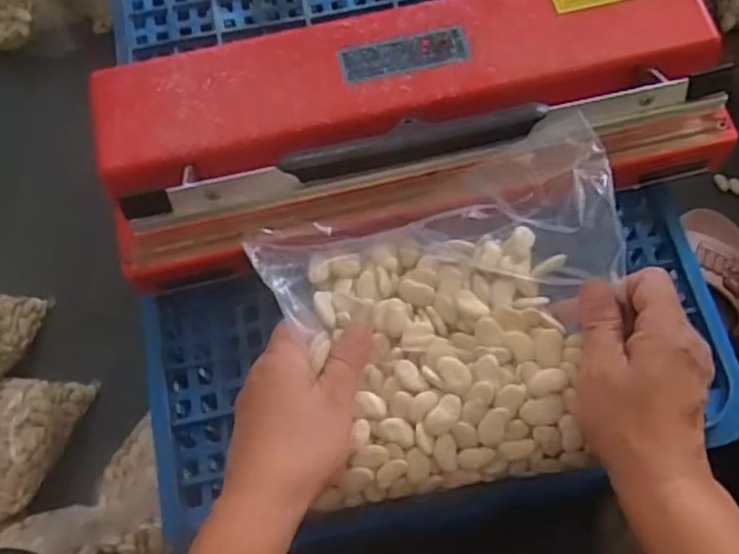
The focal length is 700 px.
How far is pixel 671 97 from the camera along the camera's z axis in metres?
0.452

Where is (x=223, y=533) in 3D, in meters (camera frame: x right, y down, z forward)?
(-0.067, 0.118, 0.323)

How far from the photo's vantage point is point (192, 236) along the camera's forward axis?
467 mm

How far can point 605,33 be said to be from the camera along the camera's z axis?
481 mm

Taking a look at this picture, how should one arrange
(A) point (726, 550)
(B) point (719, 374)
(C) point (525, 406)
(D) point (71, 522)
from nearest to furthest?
(A) point (726, 550) < (C) point (525, 406) < (B) point (719, 374) < (D) point (71, 522)

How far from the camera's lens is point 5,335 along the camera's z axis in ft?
2.585

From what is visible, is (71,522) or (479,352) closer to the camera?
(479,352)

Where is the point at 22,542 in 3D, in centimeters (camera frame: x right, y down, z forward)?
(-33.1, 25.4, 67.8)

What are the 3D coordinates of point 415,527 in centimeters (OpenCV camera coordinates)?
(4.7, 25.8, 72.2)

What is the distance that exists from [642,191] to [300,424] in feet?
1.106

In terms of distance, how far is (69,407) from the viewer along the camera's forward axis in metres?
0.767

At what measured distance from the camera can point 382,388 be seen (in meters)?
0.401

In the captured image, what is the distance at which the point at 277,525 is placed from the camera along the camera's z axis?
329 millimetres

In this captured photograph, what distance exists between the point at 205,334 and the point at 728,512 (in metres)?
0.344

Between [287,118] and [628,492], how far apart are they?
1.004ft

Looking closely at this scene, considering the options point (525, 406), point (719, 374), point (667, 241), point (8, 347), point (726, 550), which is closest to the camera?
point (726, 550)

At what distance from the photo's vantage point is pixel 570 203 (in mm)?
400

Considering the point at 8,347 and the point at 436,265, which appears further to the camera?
the point at 8,347

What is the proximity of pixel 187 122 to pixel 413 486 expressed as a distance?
0.899 ft

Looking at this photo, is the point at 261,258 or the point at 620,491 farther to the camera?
the point at 261,258

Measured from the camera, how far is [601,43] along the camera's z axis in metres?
0.480

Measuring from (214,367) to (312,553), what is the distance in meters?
0.307

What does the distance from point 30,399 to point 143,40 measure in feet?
1.307
